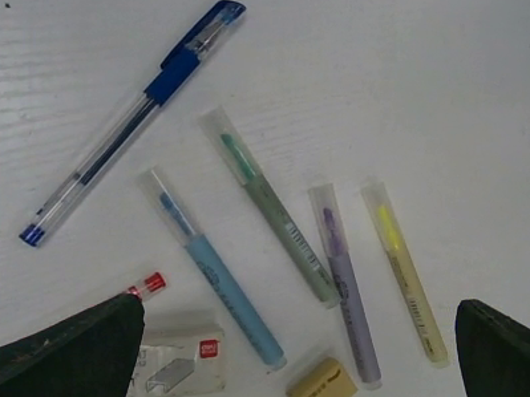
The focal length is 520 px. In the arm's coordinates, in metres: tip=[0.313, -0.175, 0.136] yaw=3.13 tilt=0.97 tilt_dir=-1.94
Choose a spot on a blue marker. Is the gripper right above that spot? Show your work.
Blue marker: at (214, 270)
Spot straight below the gripper: (195, 283)
Error right in the picture ≈ 0.007 m
Error up in the picture ≈ 0.006 m
Picture right, in the arm's axes = (cos(yaw), sin(yaw)) = (cos(3.13), sin(3.13)) = (-1.000, 0.012)
Picture up, in the arm's axes = (-sin(yaw), cos(yaw)) = (-0.012, -1.000)
Move = error right × picture right + error up × picture up = 0.007 × (-1.000, 0.012) + 0.006 × (-0.012, -1.000) = (-0.007, -0.006) m
Target = tip + move = (0.313, -0.175) + (-0.007, -0.006) = (0.306, -0.181) m
Length of the move = √((-0.007)² + (-0.006)²) = 0.009 m
Lined up (within 0.02 m)? 0.009 < 0.02, so yes
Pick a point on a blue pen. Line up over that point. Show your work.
Blue pen: at (134, 121)
Spot straight below the gripper: (195, 283)
Error right in the picture ≈ -0.030 m
Error up in the picture ≈ 0.075 m
Picture right, in the arm's axes = (cos(yaw), sin(yaw)) = (cos(3.13), sin(3.13)) = (-1.000, 0.012)
Picture up, in the arm's axes = (-sin(yaw), cos(yaw)) = (-0.012, -1.000)
Move = error right × picture right + error up × picture up = -0.030 × (-1.000, 0.012) + 0.075 × (-0.012, -1.000) = (0.029, -0.075) m
Target = tip + move = (0.313, -0.175) + (0.029, -0.075) = (0.342, -0.250) m
Length of the move = √(0.029² + (-0.075)²) = 0.080 m
Lined up already (within 0.02 m)? 0.080 ≥ 0.02, so no
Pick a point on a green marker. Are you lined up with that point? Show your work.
Green marker: at (274, 206)
Spot straight below the gripper: (195, 283)
Error right in the picture ≈ 0.037 m
Error up in the picture ≈ 0.038 m
Picture right, in the arm's axes = (cos(yaw), sin(yaw)) = (cos(3.13), sin(3.13)) = (-1.000, 0.012)
Picture up, in the arm's axes = (-sin(yaw), cos(yaw)) = (-0.012, -1.000)
Move = error right × picture right + error up × picture up = 0.037 × (-1.000, 0.012) + 0.038 × (-0.012, -1.000) = (-0.037, -0.038) m
Target = tip + move = (0.313, -0.175) + (-0.037, -0.038) = (0.276, -0.213) m
Length of the move = √((-0.037)² + (-0.038)²) = 0.053 m
Lined up (within 0.02 m)? 0.053 ≥ 0.02, so no
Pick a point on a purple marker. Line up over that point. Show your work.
Purple marker: at (343, 283)
Spot straight below the gripper: (195, 283)
Error right in the picture ≈ 0.079 m
Error up in the picture ≈ -0.002 m
Picture right, in the arm's axes = (cos(yaw), sin(yaw)) = (cos(3.13), sin(3.13)) = (-1.000, 0.012)
Picture up, in the arm's axes = (-sin(yaw), cos(yaw)) = (-0.012, -1.000)
Move = error right × picture right + error up × picture up = 0.079 × (-1.000, 0.012) + (-0.002) × (-0.012, -1.000) = (-0.079, 0.003) m
Target = tip + move = (0.313, -0.175) + (-0.079, 0.003) = (0.234, -0.172) m
Length of the move = √((-0.079)² + 0.003²) = 0.079 m
Lined up already (within 0.02 m)? 0.079 ≥ 0.02, so no
